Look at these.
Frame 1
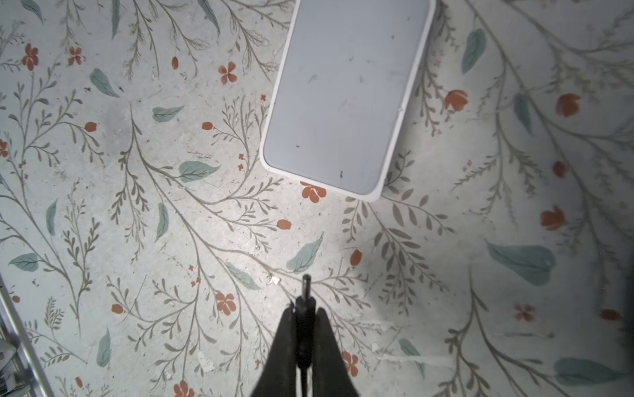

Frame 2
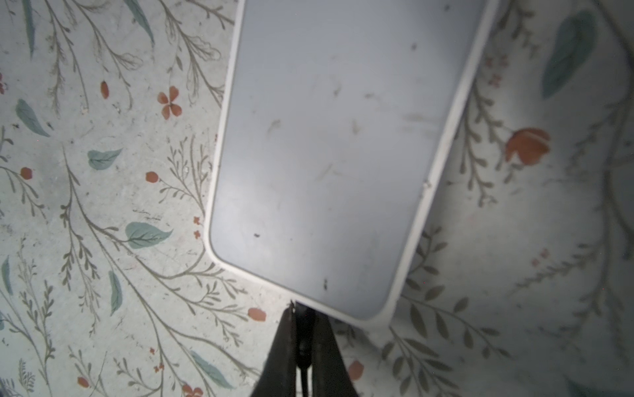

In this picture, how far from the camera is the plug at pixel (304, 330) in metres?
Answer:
Around 0.081 m
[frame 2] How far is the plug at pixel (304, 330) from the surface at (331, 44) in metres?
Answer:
Around 0.089 m
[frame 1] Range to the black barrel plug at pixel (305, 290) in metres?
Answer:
Around 0.090 m
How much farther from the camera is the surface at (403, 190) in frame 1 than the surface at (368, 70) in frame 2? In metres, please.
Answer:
0.068 m
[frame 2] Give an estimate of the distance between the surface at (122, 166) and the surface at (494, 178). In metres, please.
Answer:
Around 0.167 m
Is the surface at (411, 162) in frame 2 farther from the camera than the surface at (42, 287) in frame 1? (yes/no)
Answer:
No
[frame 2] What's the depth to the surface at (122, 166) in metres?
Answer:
Around 0.118 m
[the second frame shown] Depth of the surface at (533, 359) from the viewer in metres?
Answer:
Around 0.078 m
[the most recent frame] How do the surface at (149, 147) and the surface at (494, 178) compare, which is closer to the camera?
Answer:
The surface at (494, 178)
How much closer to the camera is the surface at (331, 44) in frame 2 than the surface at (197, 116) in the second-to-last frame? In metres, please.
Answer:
0.090 m
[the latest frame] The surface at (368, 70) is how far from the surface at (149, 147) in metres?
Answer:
Around 0.108 m
